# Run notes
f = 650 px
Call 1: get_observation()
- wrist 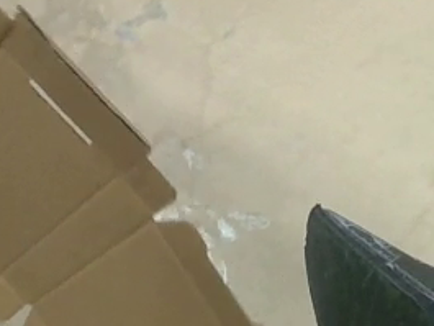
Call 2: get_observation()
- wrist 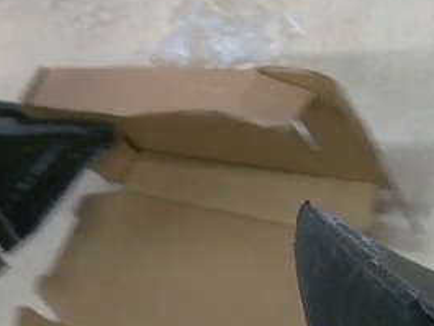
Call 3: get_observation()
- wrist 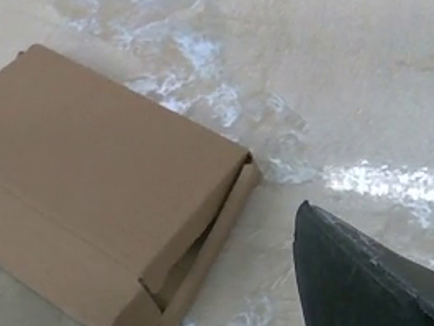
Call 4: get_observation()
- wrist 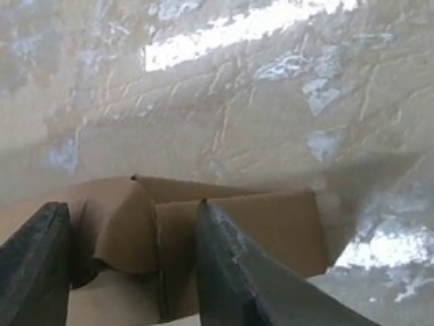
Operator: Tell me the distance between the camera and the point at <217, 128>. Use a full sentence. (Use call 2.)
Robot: By my estimate, the point at <217, 128> is 27.1 cm from the camera.
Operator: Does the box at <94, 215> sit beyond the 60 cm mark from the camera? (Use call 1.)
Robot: No.
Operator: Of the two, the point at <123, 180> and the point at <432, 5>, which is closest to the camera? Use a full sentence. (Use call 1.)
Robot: Of the point at <123, 180> and the point at <432, 5>, nearest the camera position is the point at <123, 180>.
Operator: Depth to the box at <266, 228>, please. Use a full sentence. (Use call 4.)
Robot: Relative to the camera, the box at <266, 228> sits at a depth of 17.6 cm.
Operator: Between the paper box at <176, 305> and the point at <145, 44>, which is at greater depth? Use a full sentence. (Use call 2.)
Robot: As for the paper box at <176, 305> and the point at <145, 44>, the farther away is the point at <145, 44>.
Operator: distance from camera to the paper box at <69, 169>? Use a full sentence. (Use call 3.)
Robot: The paper box at <69, 169> has a depth from the camera of 26.2 cm.
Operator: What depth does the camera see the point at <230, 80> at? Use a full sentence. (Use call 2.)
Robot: The distance between the camera and the point at <230, 80> comes out to 25.3 cm.
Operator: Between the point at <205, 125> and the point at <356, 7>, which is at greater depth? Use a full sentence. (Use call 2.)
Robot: In terms of distance to the camera, between the point at <205, 125> and the point at <356, 7> the larger belongs to the point at <356, 7>.
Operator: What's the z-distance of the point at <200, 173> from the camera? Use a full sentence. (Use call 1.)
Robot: The point at <200, 173> lies at roughly 53.7 cm from the camera.
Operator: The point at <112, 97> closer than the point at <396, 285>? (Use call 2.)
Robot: No.
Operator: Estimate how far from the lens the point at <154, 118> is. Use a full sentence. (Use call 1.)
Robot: Looking through the camera, the point at <154, 118> is about 56.9 cm away.
